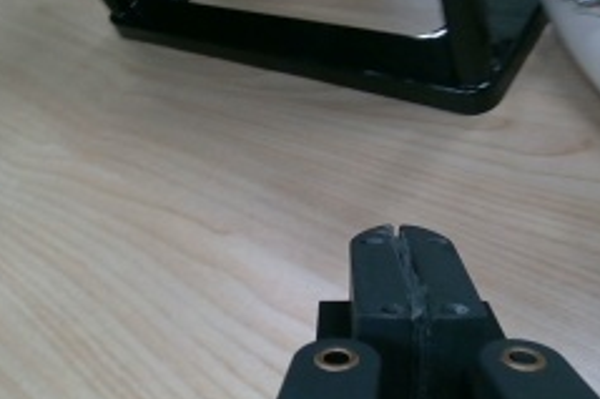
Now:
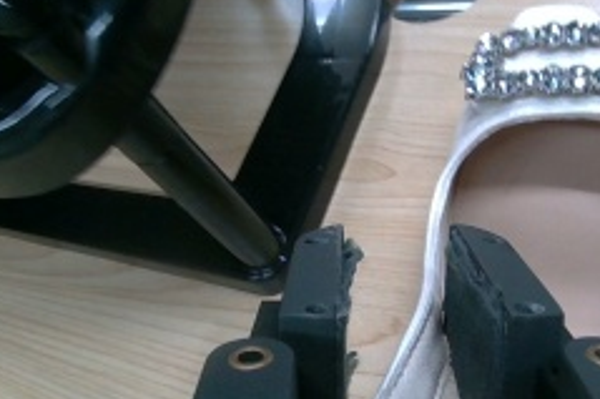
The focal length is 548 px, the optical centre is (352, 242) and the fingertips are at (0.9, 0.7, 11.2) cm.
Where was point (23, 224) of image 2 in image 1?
[242, 44]
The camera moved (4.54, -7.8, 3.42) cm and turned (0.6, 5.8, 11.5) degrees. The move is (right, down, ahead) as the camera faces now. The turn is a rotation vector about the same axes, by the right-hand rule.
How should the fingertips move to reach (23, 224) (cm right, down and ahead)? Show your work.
Same point in image 1: (242, 44)
Lens distortion: small
Without the rotation = (242, 44) rotated by (-0.6, -5.8, -11.5) degrees = (146, 77)
Shift in y = 77 - 224 = -147 px
Pixels from centre = 77 - 242 = -165 px
Depth = (focal length * move down - pixels from centre * move ahead) / shift = (548 * (-7.8) - (-165) * 3.42) / (-147) = (-4274.4 - (-564.3)) / (-147) = -3710.1 / (-147) = 25.2 cm
Right of the camera ≈ -15.3 cm
Down from the camera ≈ -0.8 cm
Offset = (right, down, depth) - fingertips = (-15.3, -0.8, 25.2) - (0.9, 0.7, 11.2) = (-16.2, -1.5, 14.0) cm
Between the fingers? no
